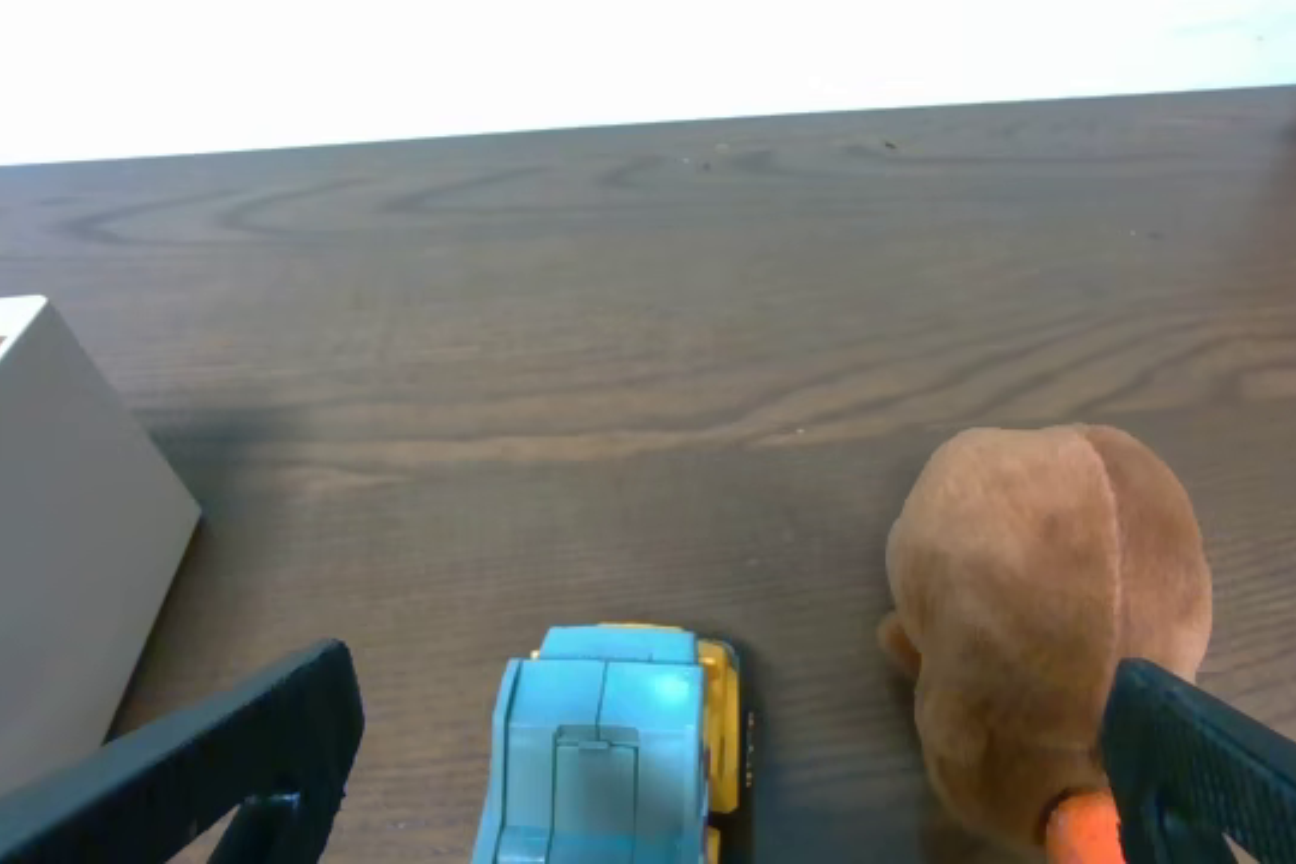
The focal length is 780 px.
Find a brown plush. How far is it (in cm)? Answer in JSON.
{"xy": [1050, 577], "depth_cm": 18.4}
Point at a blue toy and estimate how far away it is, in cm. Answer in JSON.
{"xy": [618, 716], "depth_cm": 16.2}
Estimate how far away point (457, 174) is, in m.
0.515
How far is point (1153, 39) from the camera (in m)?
0.580
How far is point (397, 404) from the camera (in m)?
0.350
